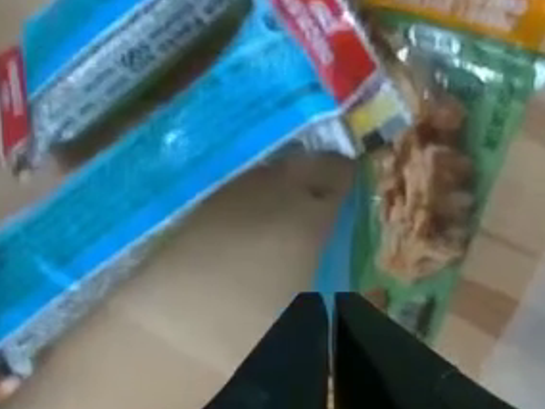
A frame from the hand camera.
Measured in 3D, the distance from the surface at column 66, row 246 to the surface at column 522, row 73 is 10 cm.
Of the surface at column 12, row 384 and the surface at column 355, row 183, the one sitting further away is the surface at column 12, row 384.
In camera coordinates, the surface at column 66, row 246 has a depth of 14 cm.
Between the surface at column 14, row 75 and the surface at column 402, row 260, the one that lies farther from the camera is the surface at column 14, row 75.
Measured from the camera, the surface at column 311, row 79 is 12 cm away.
